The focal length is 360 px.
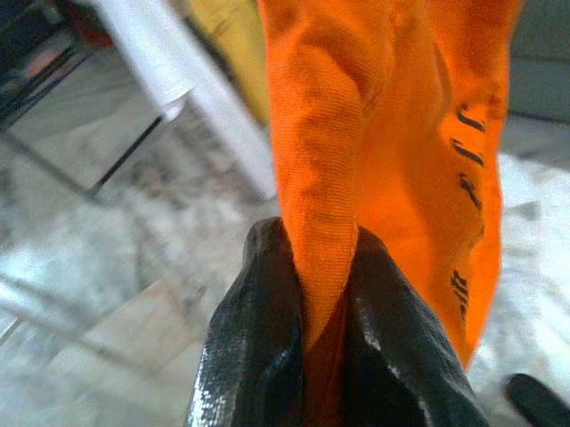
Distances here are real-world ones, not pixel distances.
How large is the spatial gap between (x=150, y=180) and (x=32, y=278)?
0.417 meters

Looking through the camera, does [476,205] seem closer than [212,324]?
No

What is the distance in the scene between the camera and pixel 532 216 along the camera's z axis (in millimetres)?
797

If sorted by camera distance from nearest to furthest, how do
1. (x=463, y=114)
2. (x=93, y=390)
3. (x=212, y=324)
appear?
(x=212, y=324) → (x=463, y=114) → (x=93, y=390)

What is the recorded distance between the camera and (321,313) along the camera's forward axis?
0.064m

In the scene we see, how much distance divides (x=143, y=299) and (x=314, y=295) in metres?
0.910

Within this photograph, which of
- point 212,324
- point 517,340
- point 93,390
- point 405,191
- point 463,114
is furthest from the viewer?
point 93,390

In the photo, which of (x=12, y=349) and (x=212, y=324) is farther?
(x=12, y=349)

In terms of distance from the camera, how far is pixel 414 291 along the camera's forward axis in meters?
0.063

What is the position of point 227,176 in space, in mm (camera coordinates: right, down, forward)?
(-168, -99, 1004)

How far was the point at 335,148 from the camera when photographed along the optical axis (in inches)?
2.71

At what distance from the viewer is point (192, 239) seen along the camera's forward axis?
3.045 ft

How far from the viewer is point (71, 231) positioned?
1.048 metres

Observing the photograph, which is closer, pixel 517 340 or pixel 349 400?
pixel 349 400

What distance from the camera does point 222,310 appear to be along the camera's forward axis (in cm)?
6.1

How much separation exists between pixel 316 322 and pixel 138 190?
110.1 centimetres

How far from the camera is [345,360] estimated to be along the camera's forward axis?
6.4cm

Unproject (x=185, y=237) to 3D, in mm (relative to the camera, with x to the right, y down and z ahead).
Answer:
(-266, 64, 937)

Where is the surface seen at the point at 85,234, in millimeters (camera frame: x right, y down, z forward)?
(-579, 63, 1030)

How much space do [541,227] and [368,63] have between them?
0.885 metres

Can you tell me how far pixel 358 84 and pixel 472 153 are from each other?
0.363ft

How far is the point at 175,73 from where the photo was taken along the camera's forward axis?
587 mm

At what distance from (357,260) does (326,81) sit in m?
0.035
